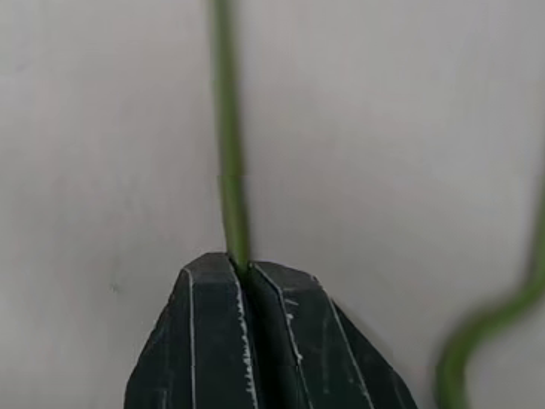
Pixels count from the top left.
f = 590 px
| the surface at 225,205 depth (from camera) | 10.4 centimeters |
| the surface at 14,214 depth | 10.2 centimeters |
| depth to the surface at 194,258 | 10.3 centimeters |
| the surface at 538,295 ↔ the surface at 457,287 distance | 1.3 centimeters |
